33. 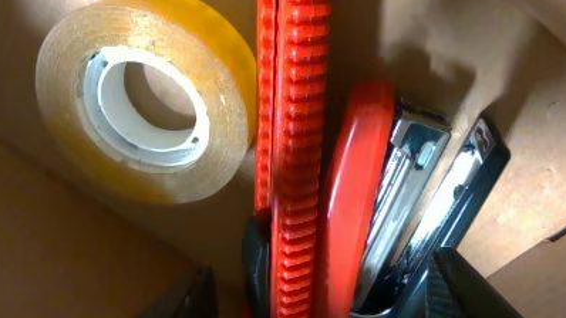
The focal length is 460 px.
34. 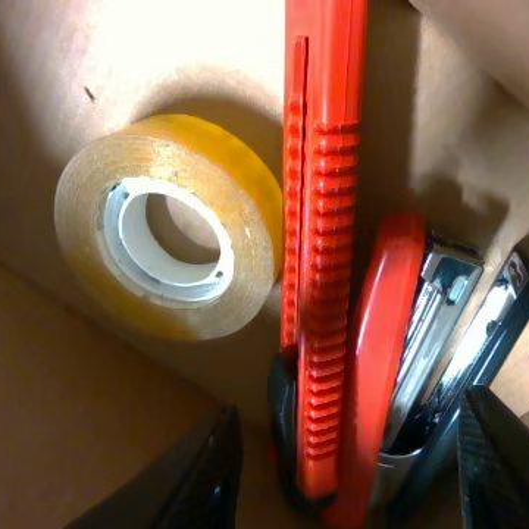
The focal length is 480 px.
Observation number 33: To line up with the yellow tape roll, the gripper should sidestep left.
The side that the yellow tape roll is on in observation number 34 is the left.
